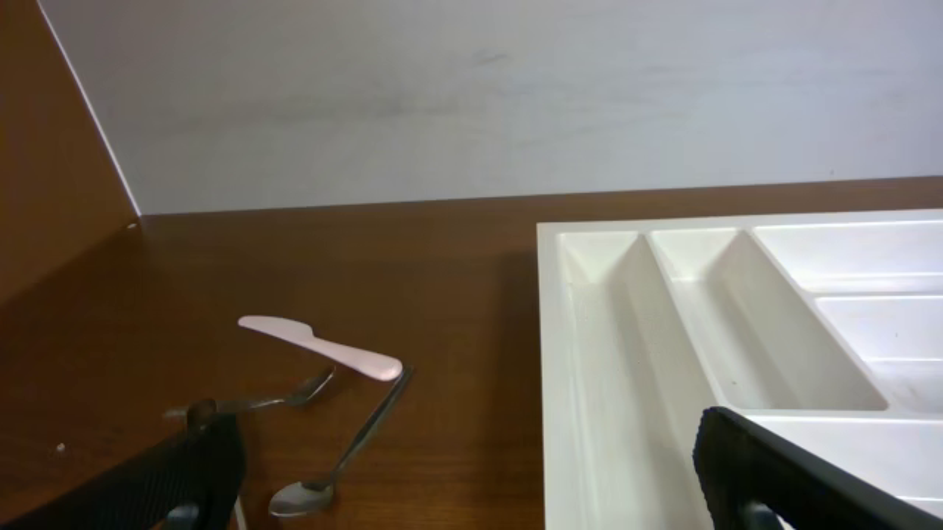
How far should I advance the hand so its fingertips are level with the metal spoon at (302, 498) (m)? 0.111
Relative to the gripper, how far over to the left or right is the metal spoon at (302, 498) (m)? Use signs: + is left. 0.095
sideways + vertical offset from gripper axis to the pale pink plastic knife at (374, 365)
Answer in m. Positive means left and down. 0.074, 0.154
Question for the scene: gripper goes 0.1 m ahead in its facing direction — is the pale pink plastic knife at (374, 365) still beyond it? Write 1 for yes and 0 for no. 1
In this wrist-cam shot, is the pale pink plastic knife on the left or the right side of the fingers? left
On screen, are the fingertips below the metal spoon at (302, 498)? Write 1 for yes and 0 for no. 0
